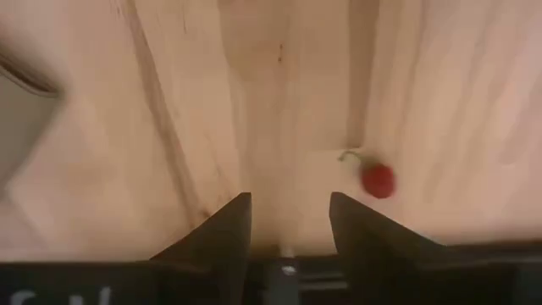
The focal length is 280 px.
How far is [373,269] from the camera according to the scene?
73 millimetres

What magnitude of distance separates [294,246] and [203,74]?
17.1 centimetres

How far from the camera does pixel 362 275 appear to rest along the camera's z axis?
0.080 metres

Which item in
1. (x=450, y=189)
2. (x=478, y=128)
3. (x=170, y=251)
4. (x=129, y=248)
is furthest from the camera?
(x=129, y=248)

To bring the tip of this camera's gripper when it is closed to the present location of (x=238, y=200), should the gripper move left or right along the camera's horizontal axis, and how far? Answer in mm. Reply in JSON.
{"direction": "left", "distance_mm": 21}

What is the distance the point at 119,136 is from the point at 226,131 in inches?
2.99

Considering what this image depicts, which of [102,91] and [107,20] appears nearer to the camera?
[107,20]

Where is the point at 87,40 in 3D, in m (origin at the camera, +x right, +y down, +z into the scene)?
(-0.107, -0.068, 0.161)

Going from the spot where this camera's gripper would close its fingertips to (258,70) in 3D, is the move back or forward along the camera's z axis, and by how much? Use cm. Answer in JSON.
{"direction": "forward", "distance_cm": 6.4}

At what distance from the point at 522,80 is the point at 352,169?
12.3cm

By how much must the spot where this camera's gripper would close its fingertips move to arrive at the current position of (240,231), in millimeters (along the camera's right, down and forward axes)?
(-19, 4, -30)

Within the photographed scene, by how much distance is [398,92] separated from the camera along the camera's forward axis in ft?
0.597

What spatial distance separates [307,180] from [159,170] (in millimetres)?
114

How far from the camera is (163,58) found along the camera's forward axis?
16.7cm

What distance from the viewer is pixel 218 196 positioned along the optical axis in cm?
22.3

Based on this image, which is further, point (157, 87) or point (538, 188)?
point (538, 188)

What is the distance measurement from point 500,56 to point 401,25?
0.070 meters

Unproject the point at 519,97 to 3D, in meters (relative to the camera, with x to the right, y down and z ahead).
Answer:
(0.171, -0.039, 0.186)

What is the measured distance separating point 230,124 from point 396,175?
135 mm

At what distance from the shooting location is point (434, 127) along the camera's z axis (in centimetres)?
19.6

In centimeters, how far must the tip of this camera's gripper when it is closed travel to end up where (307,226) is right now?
14.2

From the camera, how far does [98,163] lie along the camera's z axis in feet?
0.670

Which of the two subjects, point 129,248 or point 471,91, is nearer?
point 471,91

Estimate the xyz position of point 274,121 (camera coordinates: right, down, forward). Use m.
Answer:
(0.004, -0.023, 0.191)

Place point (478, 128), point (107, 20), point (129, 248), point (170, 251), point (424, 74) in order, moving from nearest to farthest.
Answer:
1. point (170, 251)
2. point (107, 20)
3. point (424, 74)
4. point (478, 128)
5. point (129, 248)

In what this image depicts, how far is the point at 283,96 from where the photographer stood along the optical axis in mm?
181

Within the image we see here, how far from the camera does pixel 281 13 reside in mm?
157
